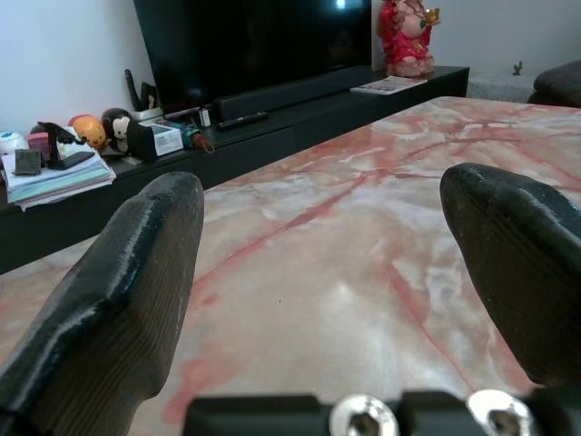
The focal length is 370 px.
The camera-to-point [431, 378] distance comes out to 19 centimeters.
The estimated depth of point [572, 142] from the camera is 43 centimeters.
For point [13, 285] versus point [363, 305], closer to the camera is point [363, 305].
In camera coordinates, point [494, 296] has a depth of 8 centimeters.
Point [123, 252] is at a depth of 6 centimeters.
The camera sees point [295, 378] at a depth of 20 centimeters.
